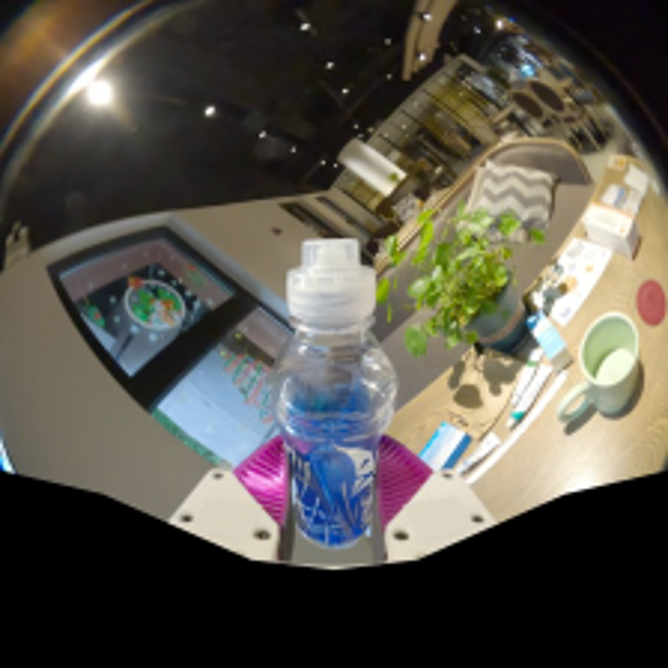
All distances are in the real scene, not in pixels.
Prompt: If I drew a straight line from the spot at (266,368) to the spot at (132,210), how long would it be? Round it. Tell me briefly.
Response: About 1.5 metres.

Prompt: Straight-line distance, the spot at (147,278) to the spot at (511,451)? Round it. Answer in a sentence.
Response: It's about 1.7 metres.

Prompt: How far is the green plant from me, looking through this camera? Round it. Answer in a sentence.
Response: I'd estimate 0.4 metres.

